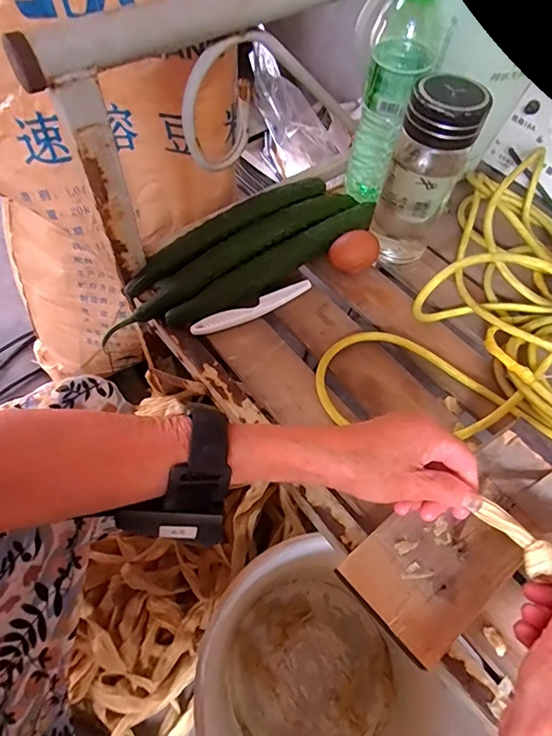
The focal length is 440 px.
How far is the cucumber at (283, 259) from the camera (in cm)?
47.7
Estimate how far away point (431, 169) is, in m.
0.418
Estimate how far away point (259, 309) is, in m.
0.450
